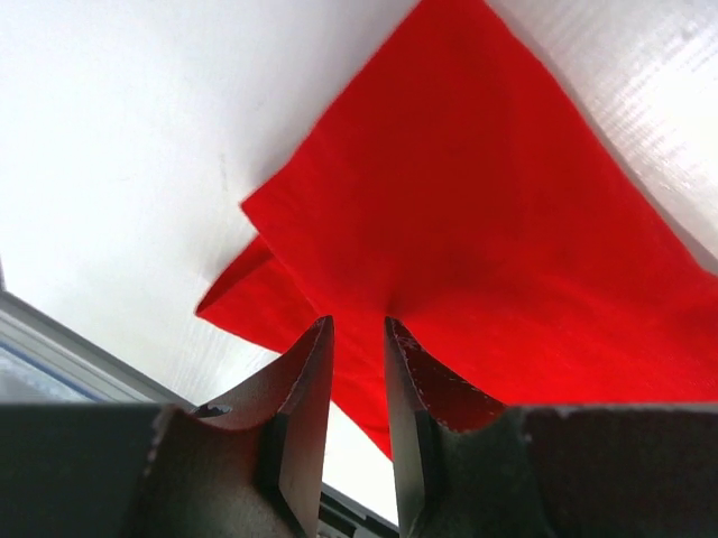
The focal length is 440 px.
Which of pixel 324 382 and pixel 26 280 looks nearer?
pixel 324 382

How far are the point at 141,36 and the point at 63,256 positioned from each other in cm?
16.2

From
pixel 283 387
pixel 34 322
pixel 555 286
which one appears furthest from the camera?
pixel 34 322

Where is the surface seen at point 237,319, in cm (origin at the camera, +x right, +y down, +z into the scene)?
(-5.0, 1.9, 19.9)

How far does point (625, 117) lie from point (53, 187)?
0.753 ft

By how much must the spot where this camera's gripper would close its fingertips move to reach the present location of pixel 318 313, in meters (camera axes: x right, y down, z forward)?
(-0.011, -0.003, 0.026)

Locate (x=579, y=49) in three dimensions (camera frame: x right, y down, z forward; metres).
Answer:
(0.053, -0.053, 0.101)

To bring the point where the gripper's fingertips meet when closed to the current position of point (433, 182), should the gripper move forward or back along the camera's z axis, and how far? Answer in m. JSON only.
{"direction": "back", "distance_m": 0.021}

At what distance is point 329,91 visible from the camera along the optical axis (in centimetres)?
12.9

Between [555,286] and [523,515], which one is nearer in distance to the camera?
[523,515]

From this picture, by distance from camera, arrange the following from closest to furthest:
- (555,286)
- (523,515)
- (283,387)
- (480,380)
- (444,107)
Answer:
(523,515)
(283,387)
(444,107)
(555,286)
(480,380)

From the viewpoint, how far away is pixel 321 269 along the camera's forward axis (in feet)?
0.52

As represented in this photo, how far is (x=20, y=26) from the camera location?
0.15 metres

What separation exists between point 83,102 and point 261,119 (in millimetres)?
74

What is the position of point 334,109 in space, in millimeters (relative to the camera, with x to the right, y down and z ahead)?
(-4, -47, 124)

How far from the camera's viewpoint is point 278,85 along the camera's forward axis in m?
0.13

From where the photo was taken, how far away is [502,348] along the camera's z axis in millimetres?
163

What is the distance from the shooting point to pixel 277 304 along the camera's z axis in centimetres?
18.8

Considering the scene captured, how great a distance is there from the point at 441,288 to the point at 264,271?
0.07 metres

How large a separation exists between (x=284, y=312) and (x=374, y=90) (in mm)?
102

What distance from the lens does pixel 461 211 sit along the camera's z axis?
0.13 m

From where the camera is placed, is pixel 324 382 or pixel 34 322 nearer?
pixel 324 382

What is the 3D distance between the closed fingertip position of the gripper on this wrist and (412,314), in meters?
0.03

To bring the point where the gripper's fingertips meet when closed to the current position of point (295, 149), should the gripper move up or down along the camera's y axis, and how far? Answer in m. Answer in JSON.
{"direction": "up", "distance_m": 0.060}

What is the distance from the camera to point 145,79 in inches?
5.87

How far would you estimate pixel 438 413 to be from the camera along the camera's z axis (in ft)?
0.24

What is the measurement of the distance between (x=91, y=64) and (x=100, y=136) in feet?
0.10
